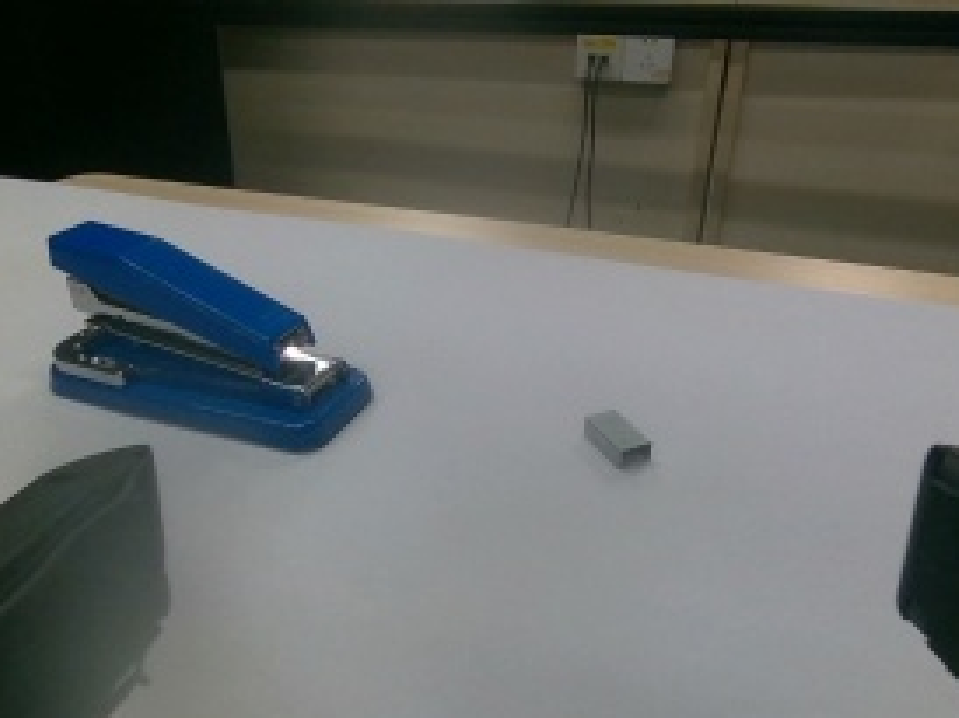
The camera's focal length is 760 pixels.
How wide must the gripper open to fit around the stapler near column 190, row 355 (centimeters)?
6.0
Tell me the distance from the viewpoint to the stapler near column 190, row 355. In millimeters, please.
292
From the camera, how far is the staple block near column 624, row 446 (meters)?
0.260
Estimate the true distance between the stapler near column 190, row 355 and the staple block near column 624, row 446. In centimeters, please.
16.6
